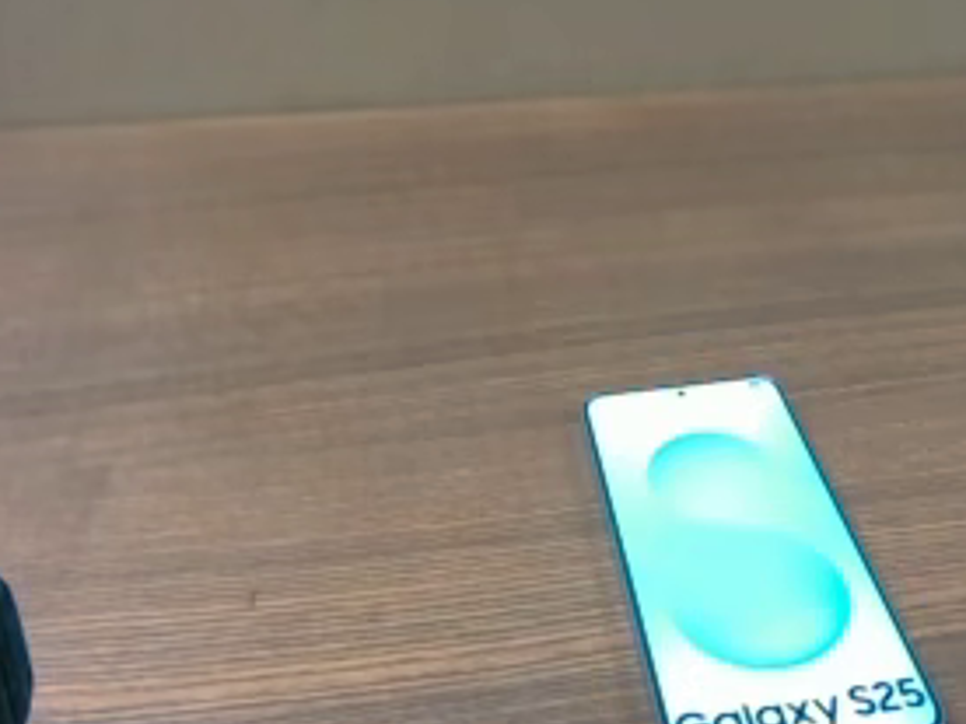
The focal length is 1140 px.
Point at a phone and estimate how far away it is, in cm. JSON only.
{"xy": [789, 683], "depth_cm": 29.0}
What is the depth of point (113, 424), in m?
0.390
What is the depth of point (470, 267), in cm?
48.1
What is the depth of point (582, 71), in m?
0.638
